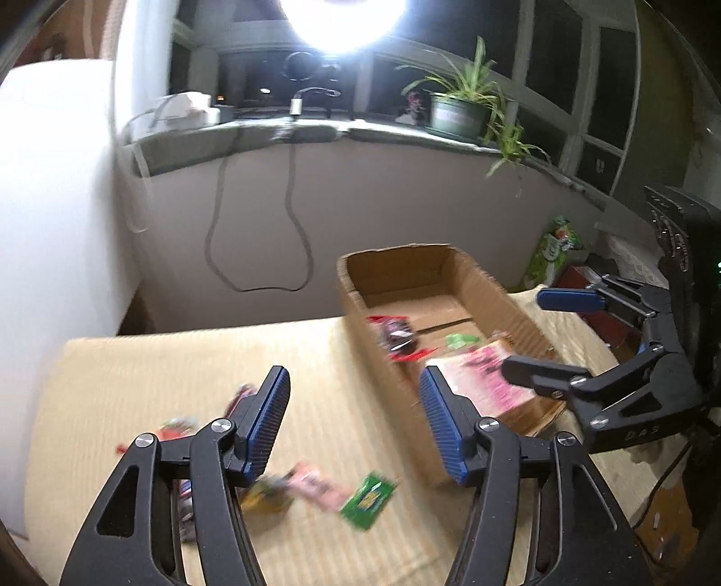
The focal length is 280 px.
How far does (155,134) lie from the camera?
1.175 feet

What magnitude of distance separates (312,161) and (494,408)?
0.493 m

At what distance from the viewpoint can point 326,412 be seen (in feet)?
0.768

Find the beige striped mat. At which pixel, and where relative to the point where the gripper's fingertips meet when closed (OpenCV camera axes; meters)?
(134, 383), offset (-0.229, 0.053, 0.080)

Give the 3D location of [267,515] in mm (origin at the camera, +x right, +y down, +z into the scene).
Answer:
(-66, 162, 154)

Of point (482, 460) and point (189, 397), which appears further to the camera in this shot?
point (189, 397)

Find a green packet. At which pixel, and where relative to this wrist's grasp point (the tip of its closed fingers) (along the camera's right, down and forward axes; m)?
(367, 501), offset (0.010, 0.119, 0.040)

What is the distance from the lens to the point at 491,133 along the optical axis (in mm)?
457

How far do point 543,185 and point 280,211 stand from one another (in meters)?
0.741

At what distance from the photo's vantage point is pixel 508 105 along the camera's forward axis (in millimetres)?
1114

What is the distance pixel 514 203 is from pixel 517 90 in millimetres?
1106

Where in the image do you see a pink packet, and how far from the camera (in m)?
(315, 489), 0.176 m

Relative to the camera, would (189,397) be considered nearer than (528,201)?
Yes

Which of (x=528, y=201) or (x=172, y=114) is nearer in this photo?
(x=172, y=114)

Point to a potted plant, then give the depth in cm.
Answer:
(459, 108), 50.8 cm

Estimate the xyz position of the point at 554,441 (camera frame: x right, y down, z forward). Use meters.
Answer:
(0.061, 0.044, 0.060)

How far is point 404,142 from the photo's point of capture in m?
0.497

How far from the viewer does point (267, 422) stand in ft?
0.277

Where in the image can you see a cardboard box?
(360, 289)

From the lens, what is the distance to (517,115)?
1.155 metres

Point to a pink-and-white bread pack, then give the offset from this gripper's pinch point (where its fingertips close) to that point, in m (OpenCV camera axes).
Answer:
(477, 379), offset (0.111, 0.038, 0.096)

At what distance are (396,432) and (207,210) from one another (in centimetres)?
50.3

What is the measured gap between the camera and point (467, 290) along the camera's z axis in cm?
34.8
